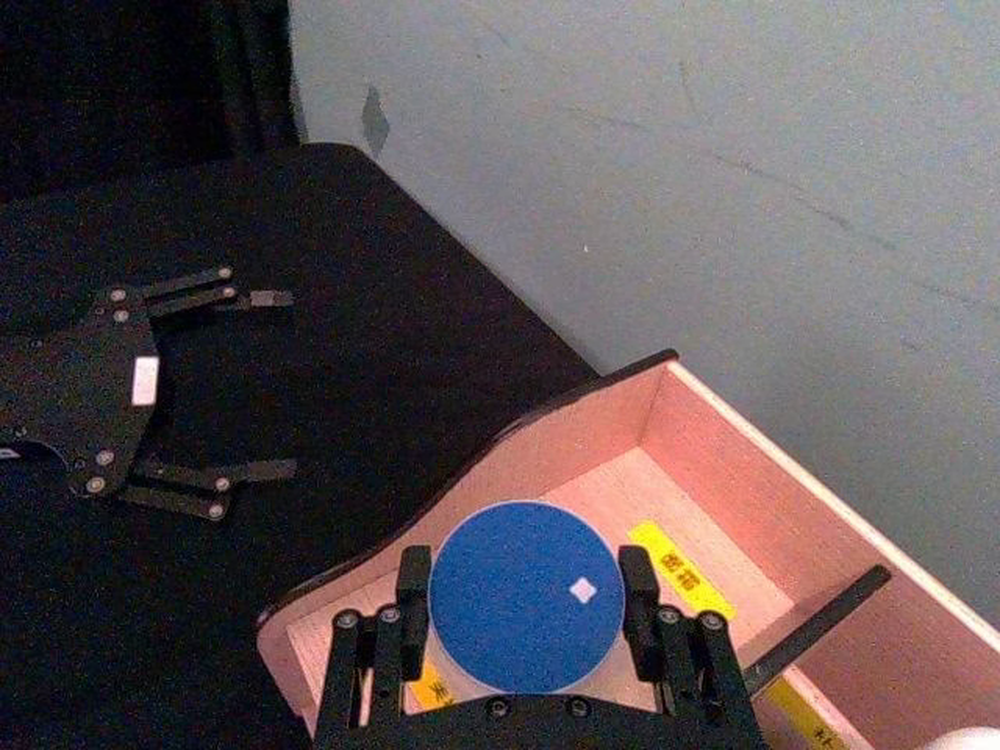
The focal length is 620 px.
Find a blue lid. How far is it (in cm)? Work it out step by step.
Pixel: (516, 592)
Edges: (430, 597), (624, 597)
Size in the image = 624 - 430 = 194 px
Physical size ≈ 4.7 cm
Depth = focal length × physical size / size in the image = 620 × 4.7 / 194 = 15.0 cm
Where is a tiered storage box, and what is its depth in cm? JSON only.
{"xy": [750, 453], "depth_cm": 23.2}
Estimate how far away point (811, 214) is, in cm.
27.9
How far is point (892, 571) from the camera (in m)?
0.196
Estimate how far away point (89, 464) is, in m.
0.219
